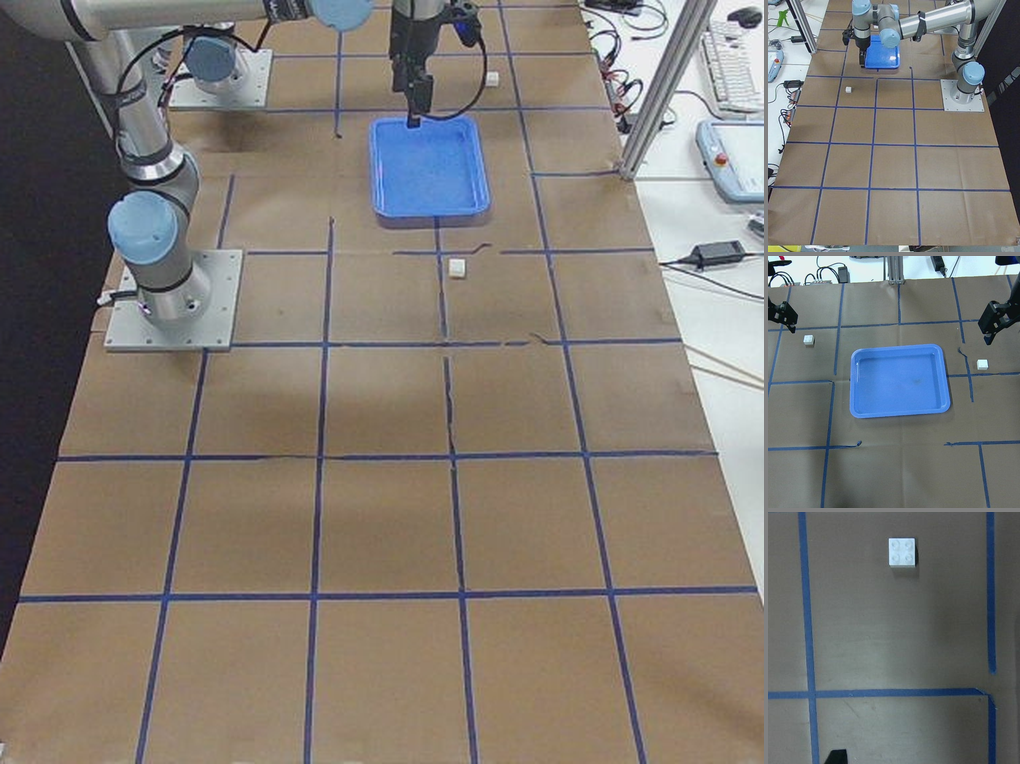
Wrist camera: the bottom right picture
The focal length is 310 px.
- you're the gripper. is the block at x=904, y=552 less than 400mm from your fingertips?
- yes
